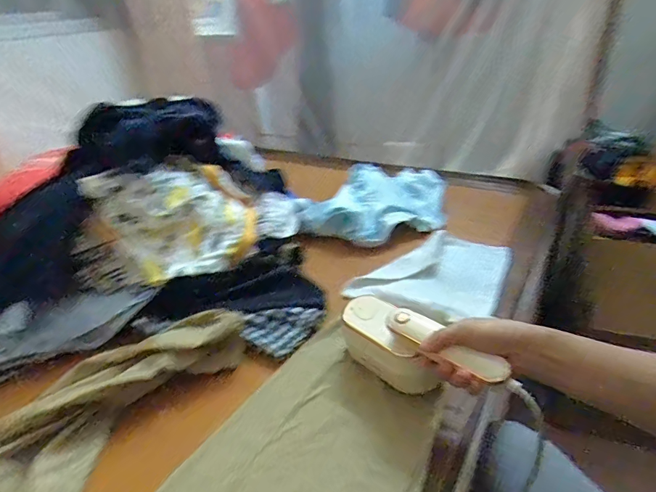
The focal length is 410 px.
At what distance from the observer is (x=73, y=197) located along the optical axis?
0.608 metres

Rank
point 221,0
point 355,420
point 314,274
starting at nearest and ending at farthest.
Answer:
point 355,420
point 314,274
point 221,0

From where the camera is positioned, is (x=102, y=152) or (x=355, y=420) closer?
(x=355, y=420)

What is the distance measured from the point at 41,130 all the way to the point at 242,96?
78.3cm

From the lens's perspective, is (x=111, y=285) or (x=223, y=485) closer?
(x=223, y=485)

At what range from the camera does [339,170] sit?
120.8cm

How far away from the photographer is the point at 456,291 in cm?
70.9

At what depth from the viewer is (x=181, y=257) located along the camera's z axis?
65.2 centimetres

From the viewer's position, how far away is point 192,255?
659 millimetres

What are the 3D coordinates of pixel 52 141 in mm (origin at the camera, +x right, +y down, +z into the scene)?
(-923, -351, 1371)

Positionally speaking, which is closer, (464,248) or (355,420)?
(355,420)

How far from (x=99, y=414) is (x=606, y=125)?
139.0cm

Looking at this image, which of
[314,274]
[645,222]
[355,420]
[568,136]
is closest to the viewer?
[355,420]

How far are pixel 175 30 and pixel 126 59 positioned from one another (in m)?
0.235

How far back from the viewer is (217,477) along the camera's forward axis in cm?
42.8

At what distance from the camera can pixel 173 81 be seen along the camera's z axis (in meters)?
1.756

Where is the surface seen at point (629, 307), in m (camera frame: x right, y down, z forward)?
(0.611, 0.124, 0.829)

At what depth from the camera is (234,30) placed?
1578 millimetres

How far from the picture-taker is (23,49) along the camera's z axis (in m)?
1.246

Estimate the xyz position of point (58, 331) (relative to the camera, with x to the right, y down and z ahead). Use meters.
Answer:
(-0.401, 0.128, 0.608)

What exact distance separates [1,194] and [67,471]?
984 mm

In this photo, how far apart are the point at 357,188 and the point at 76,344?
624 mm

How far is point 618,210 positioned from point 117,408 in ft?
3.760
